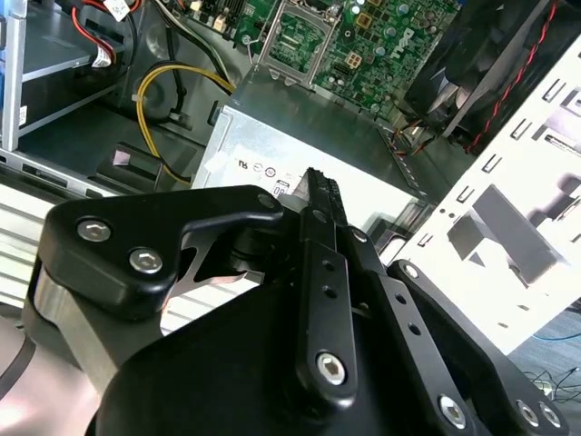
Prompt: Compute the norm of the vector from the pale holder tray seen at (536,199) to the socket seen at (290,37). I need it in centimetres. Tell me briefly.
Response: 32 centimetres or so.

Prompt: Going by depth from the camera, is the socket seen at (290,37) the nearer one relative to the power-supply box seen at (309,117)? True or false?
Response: False

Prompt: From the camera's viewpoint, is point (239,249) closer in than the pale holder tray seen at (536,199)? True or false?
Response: True

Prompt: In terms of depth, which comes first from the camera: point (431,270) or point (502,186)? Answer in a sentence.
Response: The closer one is point (502,186).

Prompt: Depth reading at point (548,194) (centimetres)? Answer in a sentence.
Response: The depth is 39 centimetres.

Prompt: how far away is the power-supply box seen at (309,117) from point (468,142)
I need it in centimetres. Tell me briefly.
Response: 11 centimetres

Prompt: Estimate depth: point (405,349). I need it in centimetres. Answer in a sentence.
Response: Its depth is about 8 centimetres.

